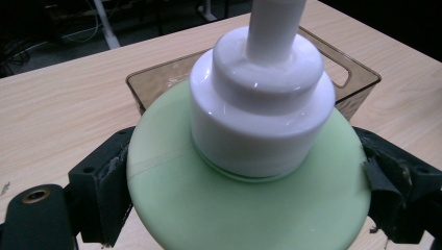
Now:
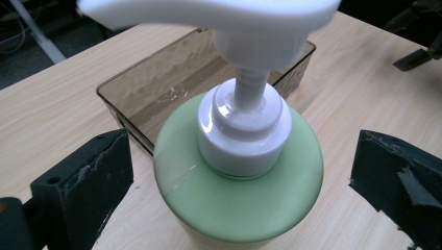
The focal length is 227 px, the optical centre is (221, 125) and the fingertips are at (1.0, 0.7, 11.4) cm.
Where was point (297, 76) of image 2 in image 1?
[351, 108]
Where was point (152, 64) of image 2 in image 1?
[190, 63]
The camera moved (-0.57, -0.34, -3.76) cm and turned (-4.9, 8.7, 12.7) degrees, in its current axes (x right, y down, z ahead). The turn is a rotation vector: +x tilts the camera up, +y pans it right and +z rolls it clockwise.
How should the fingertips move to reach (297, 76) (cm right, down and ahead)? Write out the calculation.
In image 1: (351, 108)
Lens distortion: small
Corrected for the turn = (351, 108) rotated by (4.9, -8.7, -12.7) degrees = (302, 67)
Parallax in y = 67 - 76 = -9 px, too small to triangulate
Depth ≈ 32.7 cm
Right of the camera ≈ 11.1 cm
Down from the camera ≈ -7.0 cm
From the fingertips = (right, down, depth) - fingertips = (11.1, -7.0, 32.7) - (1.0, 0.7, 11.4) = (10.1, -7.7, 21.3) cm
If I closed now, would that point be between the fingertips? no
